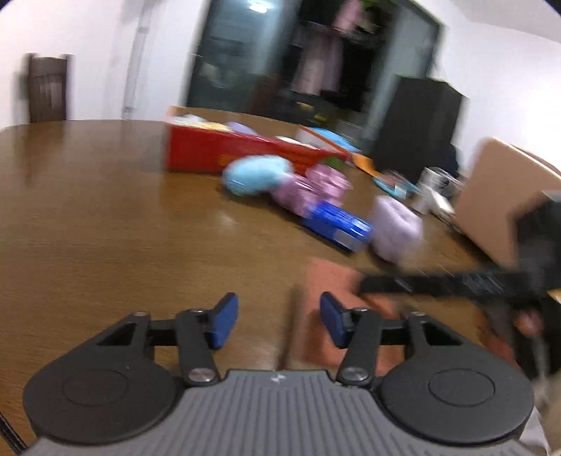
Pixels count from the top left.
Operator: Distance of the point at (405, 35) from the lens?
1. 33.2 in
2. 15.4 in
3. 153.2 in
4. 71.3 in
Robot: 4. 71.3 in
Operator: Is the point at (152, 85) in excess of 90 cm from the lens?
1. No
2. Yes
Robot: 2. Yes
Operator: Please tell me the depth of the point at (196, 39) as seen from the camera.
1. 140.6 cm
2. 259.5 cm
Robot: 1. 140.6 cm
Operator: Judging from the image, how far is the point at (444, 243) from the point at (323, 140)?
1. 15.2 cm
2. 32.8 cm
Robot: 2. 32.8 cm
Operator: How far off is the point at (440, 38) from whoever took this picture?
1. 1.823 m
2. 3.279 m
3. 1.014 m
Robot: 1. 1.823 m
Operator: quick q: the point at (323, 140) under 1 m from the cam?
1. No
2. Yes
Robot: 2. Yes
